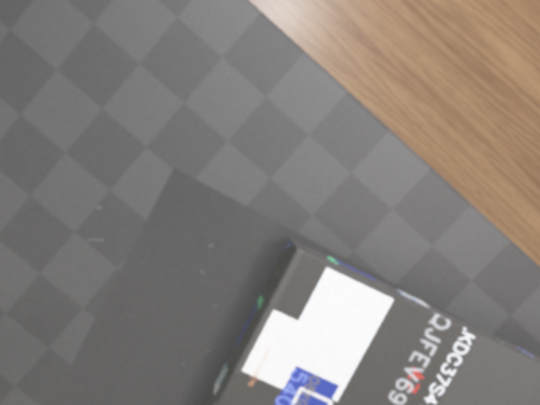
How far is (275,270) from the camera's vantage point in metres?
0.35

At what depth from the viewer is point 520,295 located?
1.232 feet

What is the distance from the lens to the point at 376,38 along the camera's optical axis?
1.21 m

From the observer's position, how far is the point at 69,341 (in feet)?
1.14

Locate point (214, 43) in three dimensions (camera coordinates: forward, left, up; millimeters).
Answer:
(331, 33, 92)

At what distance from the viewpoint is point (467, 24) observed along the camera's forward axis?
122.6cm

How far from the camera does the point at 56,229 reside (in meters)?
0.34

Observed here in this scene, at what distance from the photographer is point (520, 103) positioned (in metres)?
1.26

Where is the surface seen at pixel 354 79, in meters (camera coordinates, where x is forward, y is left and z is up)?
(1.216, -0.170, 0.254)

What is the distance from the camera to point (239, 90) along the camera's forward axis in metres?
0.34

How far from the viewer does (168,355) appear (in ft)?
1.17
